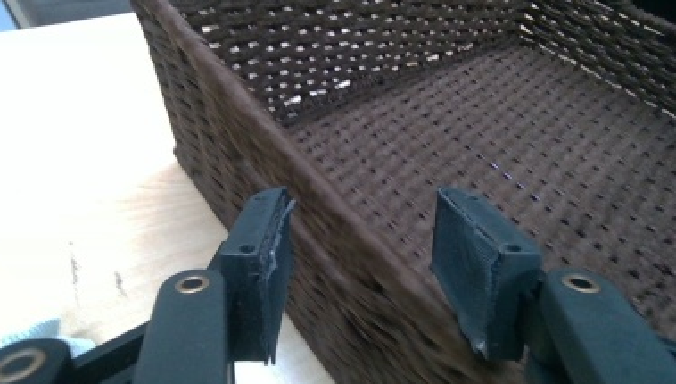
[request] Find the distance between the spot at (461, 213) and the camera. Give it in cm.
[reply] The z-distance from the camera to the spot at (461, 213) is 8.9 centimeters.
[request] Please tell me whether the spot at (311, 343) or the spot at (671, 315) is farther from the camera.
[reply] In terms of distance to the camera, between the spot at (311, 343) and the spot at (671, 315) the larger belongs to the spot at (671, 315).
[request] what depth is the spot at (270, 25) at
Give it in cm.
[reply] Measured from the camera, the spot at (270, 25) is 25.1 centimeters away.
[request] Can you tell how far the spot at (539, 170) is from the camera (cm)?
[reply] The depth at the spot at (539, 170) is 29.1 centimeters.
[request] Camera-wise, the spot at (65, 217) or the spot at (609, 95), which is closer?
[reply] Between the spot at (609, 95) and the spot at (65, 217), the nearer to the camera turns out to be the spot at (65, 217).
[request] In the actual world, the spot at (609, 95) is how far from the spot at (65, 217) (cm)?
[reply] The segment joining the spot at (609, 95) and the spot at (65, 217) has a length of 45.1 centimeters.
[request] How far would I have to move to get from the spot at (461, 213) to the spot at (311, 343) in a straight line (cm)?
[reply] The vector from the spot at (461, 213) to the spot at (311, 343) has a length of 13.3 centimeters.
